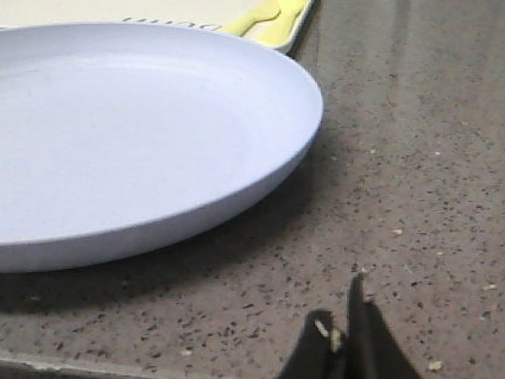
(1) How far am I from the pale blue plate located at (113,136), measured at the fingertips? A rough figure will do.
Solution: Around 23 cm to the pale blue plate located at (113,136).
